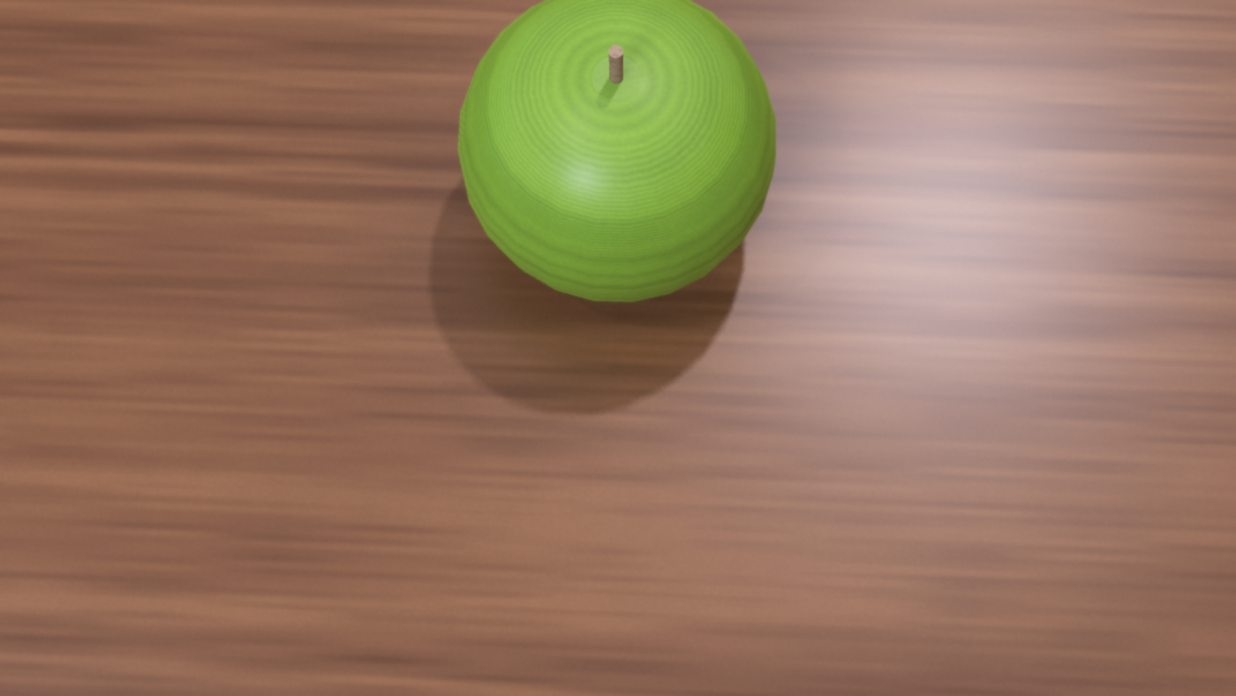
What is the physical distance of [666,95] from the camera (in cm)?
37.8

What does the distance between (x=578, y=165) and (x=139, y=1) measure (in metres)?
0.124

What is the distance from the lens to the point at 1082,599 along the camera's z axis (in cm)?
40.3

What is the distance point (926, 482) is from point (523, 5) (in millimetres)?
131

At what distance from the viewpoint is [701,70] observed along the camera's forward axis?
1.253 feet

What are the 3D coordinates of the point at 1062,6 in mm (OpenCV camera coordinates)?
(93, -71, 444)

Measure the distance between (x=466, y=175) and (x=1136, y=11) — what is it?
150 millimetres

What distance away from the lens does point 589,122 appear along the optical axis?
14.82 inches

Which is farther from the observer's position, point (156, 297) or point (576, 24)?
point (156, 297)

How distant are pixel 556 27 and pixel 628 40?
0.014 meters

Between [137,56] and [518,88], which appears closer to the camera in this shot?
[518,88]

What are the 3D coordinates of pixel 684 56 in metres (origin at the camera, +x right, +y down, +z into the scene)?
(0.012, -0.052, 0.382)

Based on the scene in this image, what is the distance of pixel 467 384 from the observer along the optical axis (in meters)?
0.418

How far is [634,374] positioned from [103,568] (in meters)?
0.109

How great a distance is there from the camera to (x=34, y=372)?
42.0 cm

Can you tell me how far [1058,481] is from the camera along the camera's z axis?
0.411 metres

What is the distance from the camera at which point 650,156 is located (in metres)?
0.376

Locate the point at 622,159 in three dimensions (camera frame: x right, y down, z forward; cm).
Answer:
(0.1, -3.3, 37.6)

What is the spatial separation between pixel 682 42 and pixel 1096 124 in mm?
102

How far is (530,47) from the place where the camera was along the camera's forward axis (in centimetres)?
38.5
